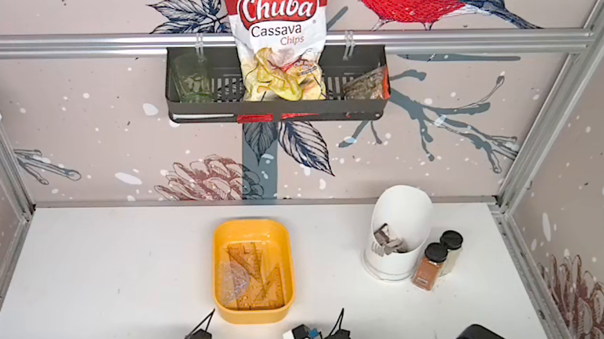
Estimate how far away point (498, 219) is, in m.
1.234
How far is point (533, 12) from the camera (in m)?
0.929
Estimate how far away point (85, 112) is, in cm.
109.8
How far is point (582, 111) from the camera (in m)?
1.018
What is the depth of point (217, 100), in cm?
94.2
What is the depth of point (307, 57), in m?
0.881
